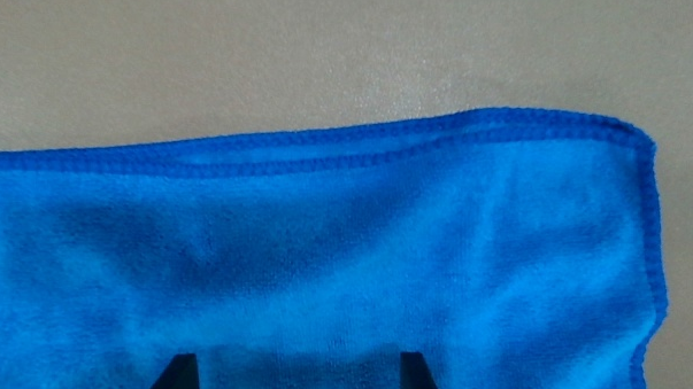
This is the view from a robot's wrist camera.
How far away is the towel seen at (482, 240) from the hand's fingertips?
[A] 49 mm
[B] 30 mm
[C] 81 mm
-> [C]
